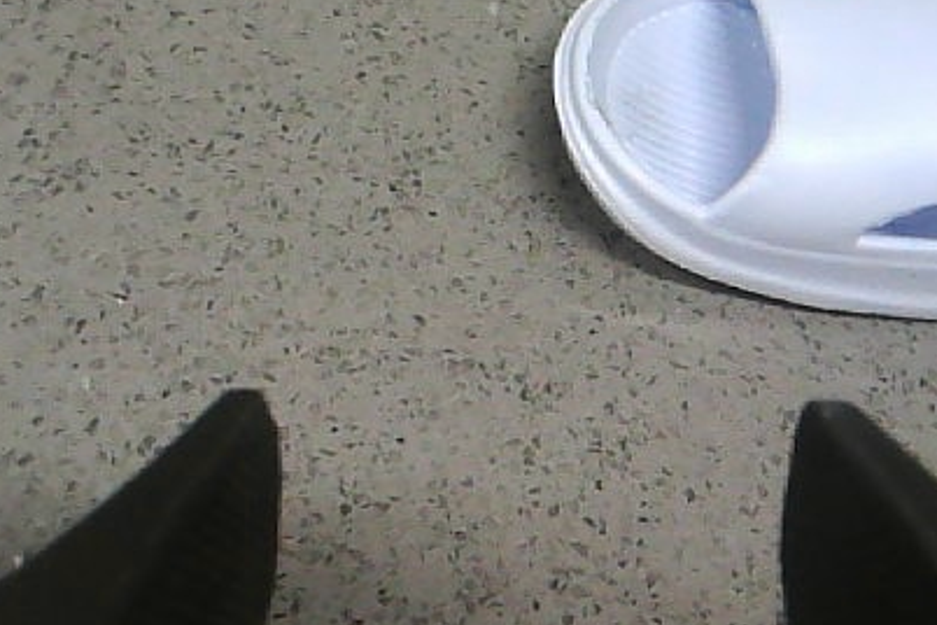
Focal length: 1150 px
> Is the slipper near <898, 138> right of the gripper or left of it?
Right.
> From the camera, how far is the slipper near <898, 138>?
26.8 centimetres.
